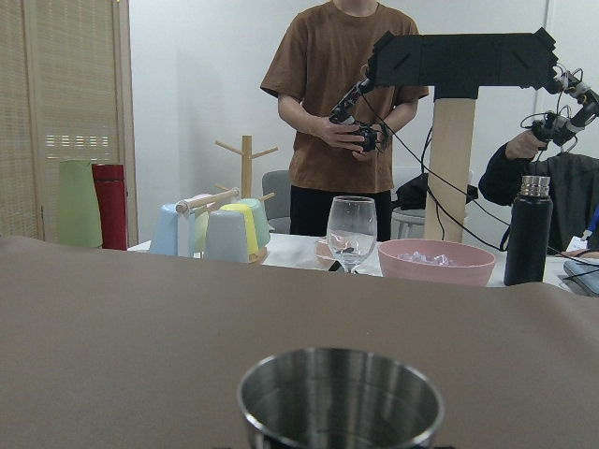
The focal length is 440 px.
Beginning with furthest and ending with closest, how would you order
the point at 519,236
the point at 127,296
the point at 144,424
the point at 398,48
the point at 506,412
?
the point at 398,48 > the point at 519,236 > the point at 127,296 > the point at 506,412 > the point at 144,424

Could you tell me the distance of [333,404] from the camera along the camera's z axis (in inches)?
4.86

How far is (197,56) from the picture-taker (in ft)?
8.328

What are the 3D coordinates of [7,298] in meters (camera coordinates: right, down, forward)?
(-0.311, 0.077, 0.461)

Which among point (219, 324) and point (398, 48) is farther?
point (398, 48)

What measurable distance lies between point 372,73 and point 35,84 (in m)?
1.112

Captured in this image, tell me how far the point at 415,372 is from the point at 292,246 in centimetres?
107.2

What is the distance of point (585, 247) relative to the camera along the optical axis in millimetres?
1411

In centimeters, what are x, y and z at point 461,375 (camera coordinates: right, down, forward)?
(12.5, 11.5, 33.7)

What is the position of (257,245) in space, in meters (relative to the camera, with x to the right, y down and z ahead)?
(-0.078, 0.034, 0.802)

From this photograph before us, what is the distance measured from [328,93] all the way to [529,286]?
1.109 meters

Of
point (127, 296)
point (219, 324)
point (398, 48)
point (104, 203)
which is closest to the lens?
point (219, 324)

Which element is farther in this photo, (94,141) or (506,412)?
(94,141)

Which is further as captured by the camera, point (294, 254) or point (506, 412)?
point (294, 254)

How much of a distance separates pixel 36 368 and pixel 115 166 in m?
0.552

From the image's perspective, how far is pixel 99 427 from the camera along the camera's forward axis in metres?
0.263

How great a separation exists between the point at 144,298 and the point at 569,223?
1479 mm

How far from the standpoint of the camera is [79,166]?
2.380 feet

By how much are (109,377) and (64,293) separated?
0.211m

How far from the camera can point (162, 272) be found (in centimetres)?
57.0

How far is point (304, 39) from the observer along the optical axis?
4.828ft

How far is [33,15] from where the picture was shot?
4.593ft

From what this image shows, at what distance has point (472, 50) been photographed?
1048mm
